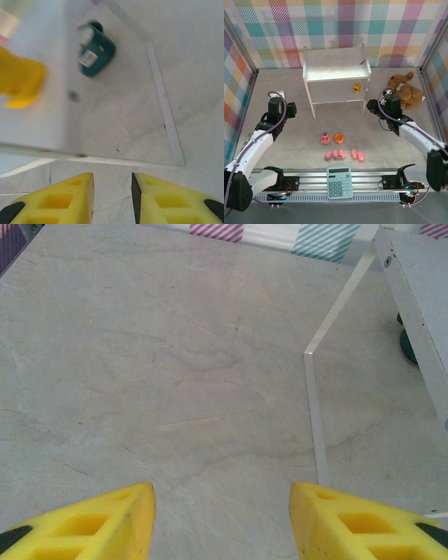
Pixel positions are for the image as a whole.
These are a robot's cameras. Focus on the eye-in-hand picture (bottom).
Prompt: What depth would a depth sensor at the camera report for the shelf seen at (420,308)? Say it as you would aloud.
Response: seven inches

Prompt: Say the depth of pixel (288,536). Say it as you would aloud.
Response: ten inches

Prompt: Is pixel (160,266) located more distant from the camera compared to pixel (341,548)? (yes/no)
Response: yes

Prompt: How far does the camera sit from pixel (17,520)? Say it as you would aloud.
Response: nine inches

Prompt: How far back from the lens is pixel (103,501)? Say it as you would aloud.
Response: three inches

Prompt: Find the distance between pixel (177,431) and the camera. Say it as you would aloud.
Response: eleven inches

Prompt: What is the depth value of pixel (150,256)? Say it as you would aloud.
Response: sixteen inches

